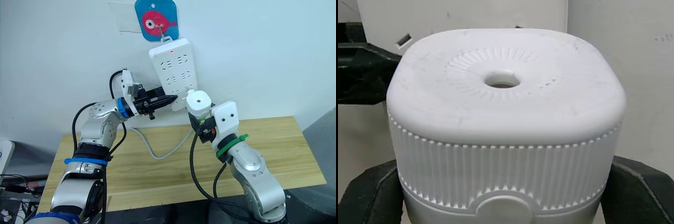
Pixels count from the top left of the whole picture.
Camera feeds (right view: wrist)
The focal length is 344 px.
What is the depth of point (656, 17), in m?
0.161
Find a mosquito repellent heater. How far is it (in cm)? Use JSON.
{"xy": [503, 127], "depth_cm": 7.0}
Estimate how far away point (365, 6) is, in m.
0.147
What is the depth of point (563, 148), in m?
0.072
